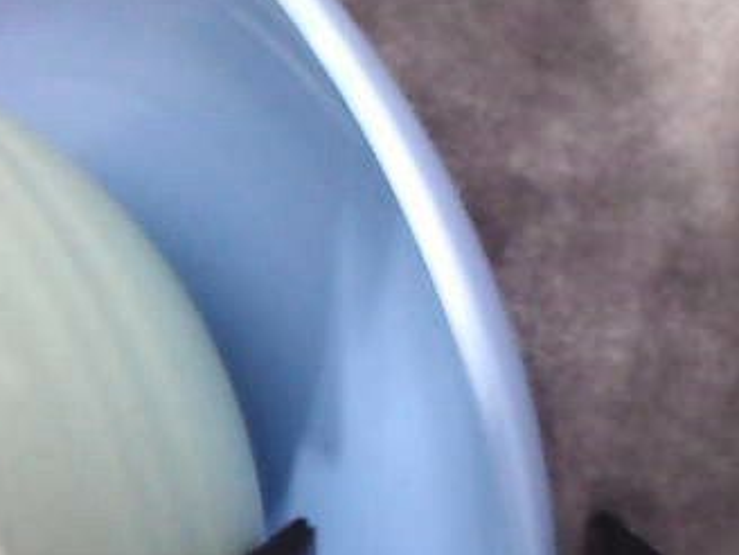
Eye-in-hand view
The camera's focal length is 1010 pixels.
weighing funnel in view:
no
the surface at <289, 450> camera depth:
14.0 cm
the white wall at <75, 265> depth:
no white wall in view
the surface at <147, 159> distance from viewpoint:
14.6 cm
plate position in the image:
<363, 337>
